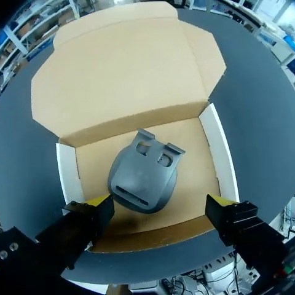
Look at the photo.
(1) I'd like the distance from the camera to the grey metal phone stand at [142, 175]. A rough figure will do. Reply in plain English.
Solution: Relative to the camera, the grey metal phone stand at [142, 175] sits at a depth of 15 centimetres.
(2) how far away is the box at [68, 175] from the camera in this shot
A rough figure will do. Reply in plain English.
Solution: The distance between the lens and the box at [68, 175] is 14 centimetres.
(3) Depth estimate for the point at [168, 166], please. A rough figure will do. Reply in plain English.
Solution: Along the camera's viewing axis, the point at [168, 166] is 15 centimetres out.
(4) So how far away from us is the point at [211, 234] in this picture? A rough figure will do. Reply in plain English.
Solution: The point at [211, 234] appears at a camera distance of 15 centimetres.
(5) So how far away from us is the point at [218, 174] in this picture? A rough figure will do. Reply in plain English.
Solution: Looking through the camera, the point at [218, 174] is about 15 centimetres away.
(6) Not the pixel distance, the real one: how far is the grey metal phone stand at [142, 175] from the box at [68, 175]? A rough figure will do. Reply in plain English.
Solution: Straight-line distance, the grey metal phone stand at [142, 175] to the box at [68, 175]: 10 centimetres.
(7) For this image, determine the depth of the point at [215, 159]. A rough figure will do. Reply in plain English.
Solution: The camera is separated from the point at [215, 159] by 16 centimetres.
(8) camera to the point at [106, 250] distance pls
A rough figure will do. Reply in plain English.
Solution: The distance from the camera to the point at [106, 250] comes out to 11 centimetres.
